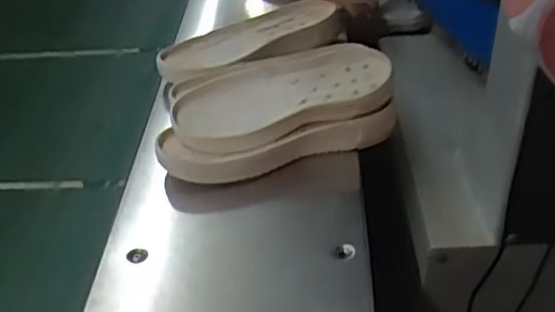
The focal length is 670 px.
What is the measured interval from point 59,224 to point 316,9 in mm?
431

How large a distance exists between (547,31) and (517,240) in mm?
236

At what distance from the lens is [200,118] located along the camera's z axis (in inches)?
26.07

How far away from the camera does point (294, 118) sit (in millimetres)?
673

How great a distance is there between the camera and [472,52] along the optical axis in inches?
33.50

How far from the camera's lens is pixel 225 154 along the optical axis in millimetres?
653

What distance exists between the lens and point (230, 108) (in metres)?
0.67

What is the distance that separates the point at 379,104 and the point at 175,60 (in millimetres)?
256

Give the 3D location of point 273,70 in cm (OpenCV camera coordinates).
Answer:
(-0.5, -9.1, 72.2)

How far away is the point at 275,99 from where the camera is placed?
2.226 ft

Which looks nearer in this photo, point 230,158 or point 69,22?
point 230,158

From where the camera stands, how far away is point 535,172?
1.945ft

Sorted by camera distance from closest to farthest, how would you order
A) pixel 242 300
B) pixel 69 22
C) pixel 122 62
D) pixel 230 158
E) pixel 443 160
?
pixel 242 300, pixel 230 158, pixel 443 160, pixel 122 62, pixel 69 22

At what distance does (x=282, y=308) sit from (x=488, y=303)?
9.14 inches

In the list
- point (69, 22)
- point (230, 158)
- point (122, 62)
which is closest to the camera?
point (230, 158)

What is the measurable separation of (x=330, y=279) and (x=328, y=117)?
188mm

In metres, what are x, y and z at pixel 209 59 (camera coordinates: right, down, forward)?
(-0.081, -0.114, 0.798)

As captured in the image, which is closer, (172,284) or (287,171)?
(172,284)

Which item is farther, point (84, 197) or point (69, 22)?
point (69, 22)

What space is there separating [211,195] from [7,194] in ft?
0.74

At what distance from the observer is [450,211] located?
0.70 m

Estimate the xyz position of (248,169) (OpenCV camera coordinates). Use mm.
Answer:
(-28, 14, 659)

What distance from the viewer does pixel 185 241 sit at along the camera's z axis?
1.960 ft
